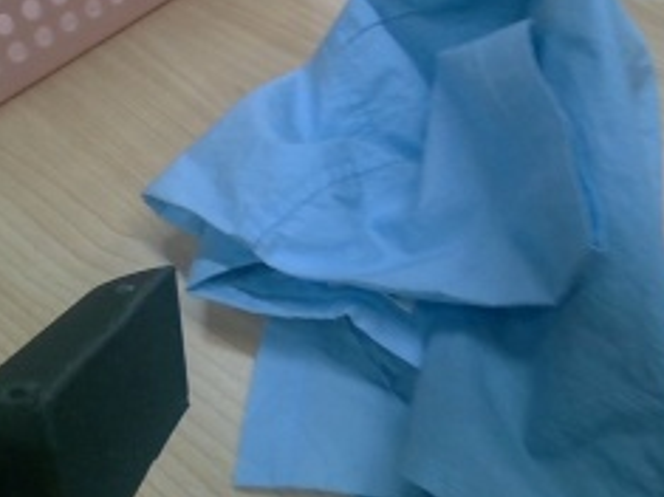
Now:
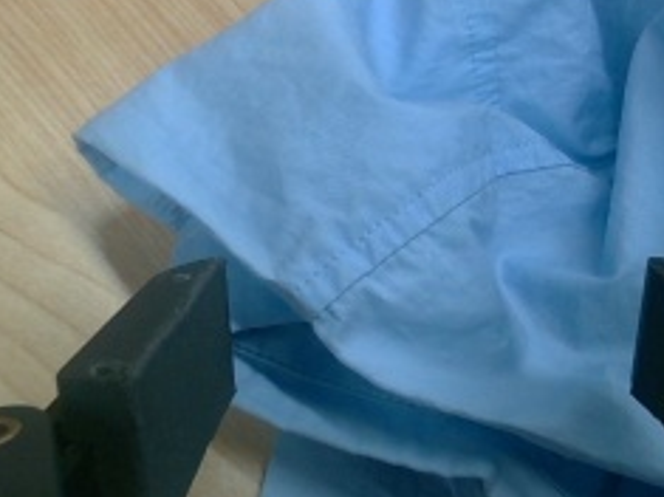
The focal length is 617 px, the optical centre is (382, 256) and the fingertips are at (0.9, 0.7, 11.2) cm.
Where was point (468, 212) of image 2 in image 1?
[331, 191]
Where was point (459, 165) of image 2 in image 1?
[324, 168]
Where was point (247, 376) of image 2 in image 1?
[233, 293]
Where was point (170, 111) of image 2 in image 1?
[185, 172]
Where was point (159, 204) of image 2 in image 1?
[191, 222]
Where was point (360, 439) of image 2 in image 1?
[291, 310]
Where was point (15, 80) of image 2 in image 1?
[111, 179]
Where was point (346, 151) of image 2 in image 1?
[263, 171]
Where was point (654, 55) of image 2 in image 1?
[439, 93]
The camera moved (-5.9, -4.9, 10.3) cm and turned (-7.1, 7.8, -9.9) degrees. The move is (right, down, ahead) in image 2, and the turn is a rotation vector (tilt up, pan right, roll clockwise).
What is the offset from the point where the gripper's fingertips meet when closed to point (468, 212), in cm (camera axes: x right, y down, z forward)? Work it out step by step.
In image 1: (331, 191)
Lens distortion: small
Without the rotation = (331, 191) rotated by (7.1, -7.8, 9.9) degrees = (263, 95)
Disparity in x = 263 - 468 = -205 px
Pixels from centre = 263 - 382 = -119 px
Depth = (focal length · move right - pixels from centre · move ahead) / disparity = (617 · (-5.9) - (-119) · 10.3) / (-205) = (-3640.3 - (-1225.7)) / (-205) = -2414.6 / (-205) = 11.8 cm
Right of the camera = (x - centre x) · depth / focal length = (468 - 382) · 11.8 / 617 = 1.6 cm
Down from the camera = (y - centre y) · depth / focal length = (212 - 256) · 11.8 / 617 = -0.8 cm
From the fingertips = (right, down, depth) - fingertips = (1.6, -0.8, 11.8) - (0.9, 0.7, 11.2) = (0.7, -1.5, 0.6) cm
Between the fingers? maybe
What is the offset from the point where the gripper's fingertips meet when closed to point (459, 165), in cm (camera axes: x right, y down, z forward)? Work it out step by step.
In image 1: (324, 168)
Lens distortion: small
Without the rotation = (324, 168) rotated by (7.1, -7.8, 9.9) degrees = (259, 69)
Disparity in x = 259 - 459 = -200 px
Pixels from centre = 259 - 382 = -123 px
Depth = (focal length · move right - pixels from centre · move ahead) / disparity = (617 · (-5.9) - (-123) · 10.3) / (-200) = (-3640.3 - (-1266.9)) / (-200) = -2373.4 / (-200) = 11.9 cm
Right of the camera = (x - centre x) · depth / focal length = (459 - 382) · 11.9 / 617 = 1.5 cm
Down from the camera = (y - centre y) · depth / focal length = (165 - 256) · 11.9 / 617 = -1.8 cm
From the fingertips = (right, down, depth) - fingertips = (1.5, -1.8, 11.9) - (0.9, 0.7, 11.2) = (0.6, -2.5, 0.7) cm
Between the fingers? no
